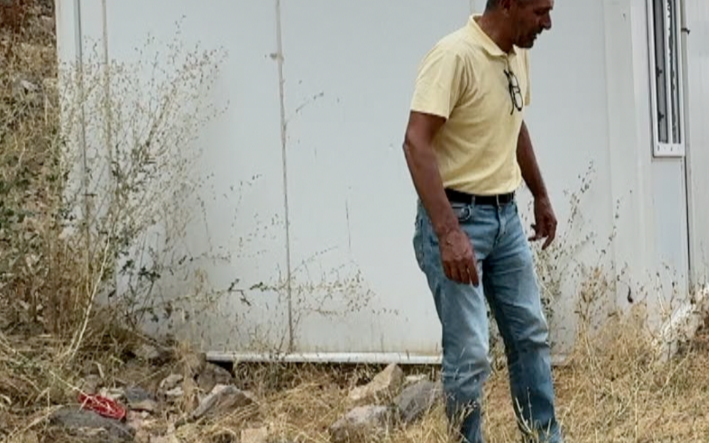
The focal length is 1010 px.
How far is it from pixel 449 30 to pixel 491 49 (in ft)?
6.50

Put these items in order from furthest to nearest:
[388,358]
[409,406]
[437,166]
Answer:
[388,358]
[409,406]
[437,166]

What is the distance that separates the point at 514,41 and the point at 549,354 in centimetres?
168

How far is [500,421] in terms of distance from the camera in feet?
14.0

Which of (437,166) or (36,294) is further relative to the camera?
(36,294)

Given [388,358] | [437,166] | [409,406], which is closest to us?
[437,166]

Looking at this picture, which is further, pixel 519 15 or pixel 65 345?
pixel 65 345

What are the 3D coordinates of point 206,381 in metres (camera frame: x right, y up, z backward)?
(-0.78, -0.86, -5.81)

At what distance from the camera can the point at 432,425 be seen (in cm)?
372

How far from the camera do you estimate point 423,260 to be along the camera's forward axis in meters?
3.48

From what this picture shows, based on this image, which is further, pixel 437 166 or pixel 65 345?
pixel 65 345

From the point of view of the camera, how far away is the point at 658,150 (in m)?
5.51

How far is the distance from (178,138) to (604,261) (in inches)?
103

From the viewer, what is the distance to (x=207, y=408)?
17.1 ft

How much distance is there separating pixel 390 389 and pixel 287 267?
40.5 inches

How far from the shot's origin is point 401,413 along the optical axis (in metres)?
4.66

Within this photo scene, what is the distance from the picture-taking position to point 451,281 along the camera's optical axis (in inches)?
132

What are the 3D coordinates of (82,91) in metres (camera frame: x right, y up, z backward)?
(-1.53, 0.76, -6.23)

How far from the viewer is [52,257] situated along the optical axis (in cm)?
580

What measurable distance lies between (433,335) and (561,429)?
4.98 feet

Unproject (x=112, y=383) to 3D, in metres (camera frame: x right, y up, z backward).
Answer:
(-1.21, -0.83, -5.61)

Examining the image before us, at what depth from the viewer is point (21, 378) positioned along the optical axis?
16.9 ft

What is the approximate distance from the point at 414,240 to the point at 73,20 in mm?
3737
